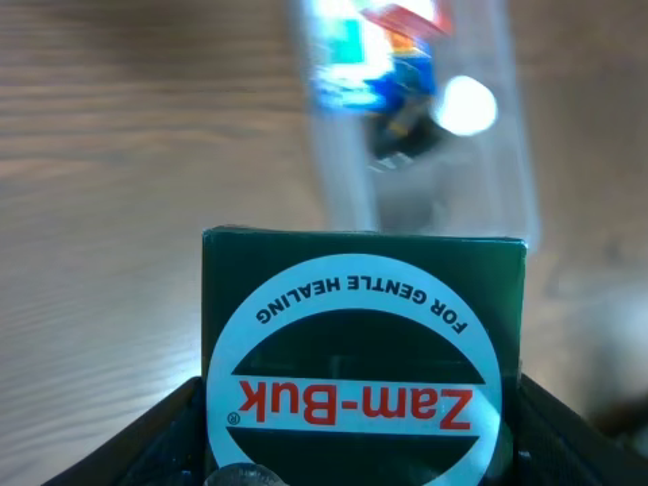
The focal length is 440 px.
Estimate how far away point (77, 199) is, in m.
0.300
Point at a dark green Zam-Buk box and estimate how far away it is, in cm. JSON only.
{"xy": [362, 321], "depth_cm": 8.0}
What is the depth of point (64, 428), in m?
0.299
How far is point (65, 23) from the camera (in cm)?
29.5
